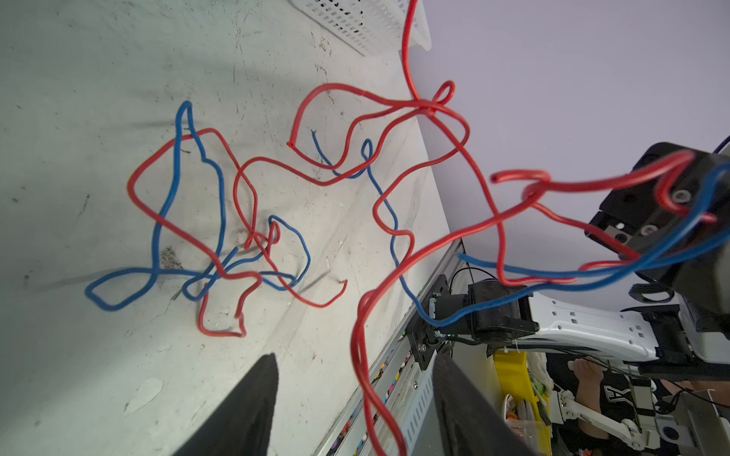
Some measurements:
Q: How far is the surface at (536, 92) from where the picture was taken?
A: 0.557 m
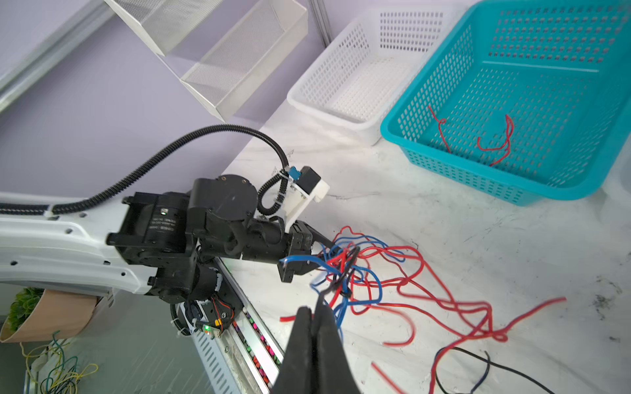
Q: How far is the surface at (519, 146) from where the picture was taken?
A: 0.374 m
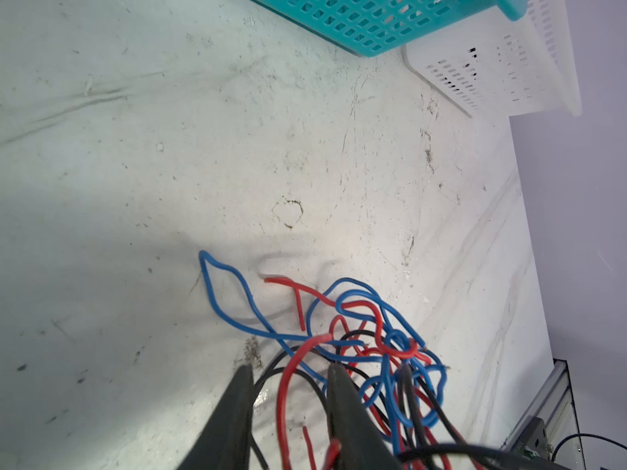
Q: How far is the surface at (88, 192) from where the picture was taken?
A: 0.109 m
